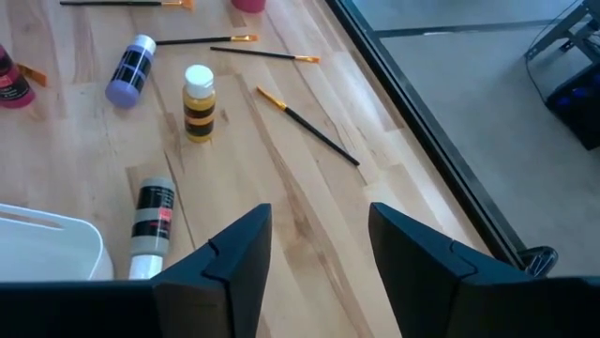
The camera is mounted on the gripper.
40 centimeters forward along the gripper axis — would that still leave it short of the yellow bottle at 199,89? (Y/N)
N.

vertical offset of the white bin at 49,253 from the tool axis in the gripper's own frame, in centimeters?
down: 11.2

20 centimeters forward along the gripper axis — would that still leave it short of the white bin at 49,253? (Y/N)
N.

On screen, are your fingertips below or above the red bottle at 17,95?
Below.

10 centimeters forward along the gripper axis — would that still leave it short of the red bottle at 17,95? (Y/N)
Y.

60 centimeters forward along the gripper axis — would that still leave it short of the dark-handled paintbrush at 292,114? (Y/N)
N.

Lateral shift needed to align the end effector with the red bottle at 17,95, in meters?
left: 0.310

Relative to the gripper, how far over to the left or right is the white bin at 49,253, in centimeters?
left: 23.3

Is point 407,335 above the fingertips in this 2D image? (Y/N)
N.

